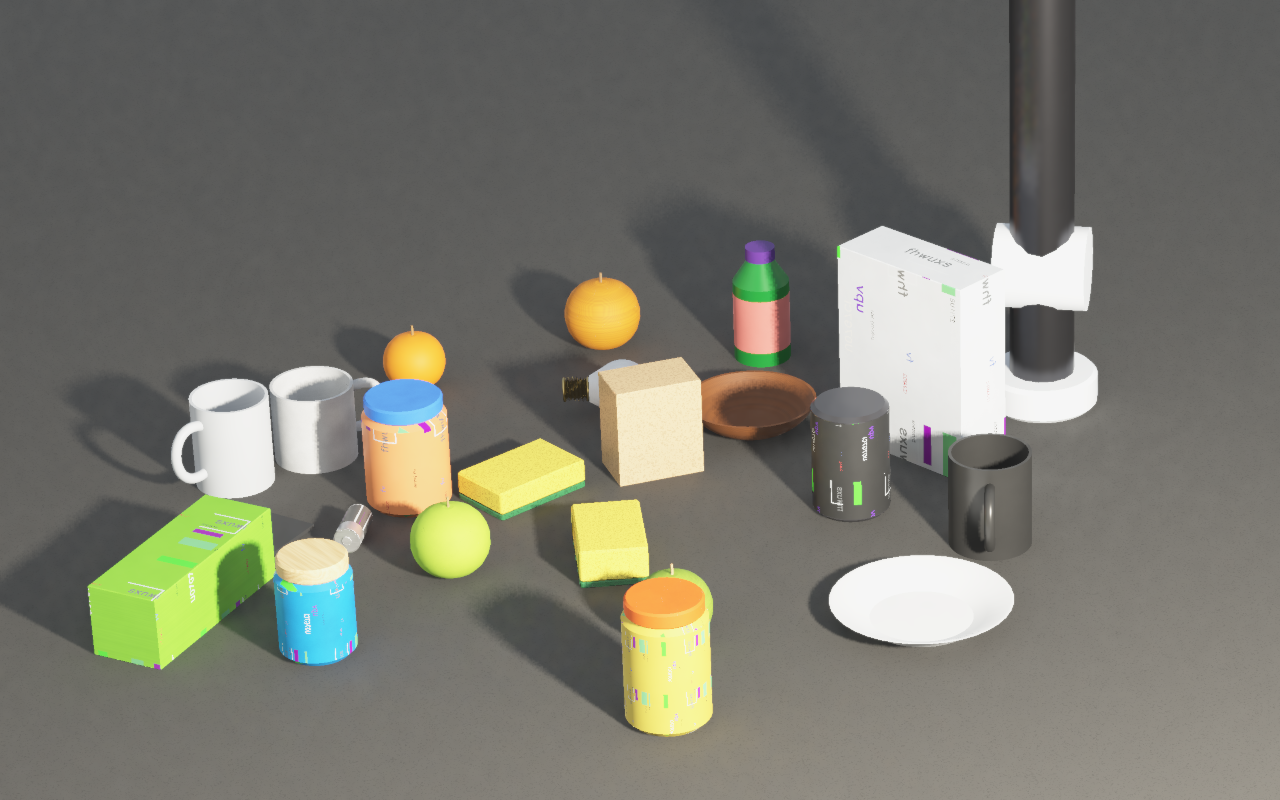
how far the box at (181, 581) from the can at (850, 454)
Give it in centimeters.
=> 64
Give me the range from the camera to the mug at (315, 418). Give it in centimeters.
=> 428
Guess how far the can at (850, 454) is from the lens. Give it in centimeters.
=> 414
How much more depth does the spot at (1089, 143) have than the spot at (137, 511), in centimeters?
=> 72
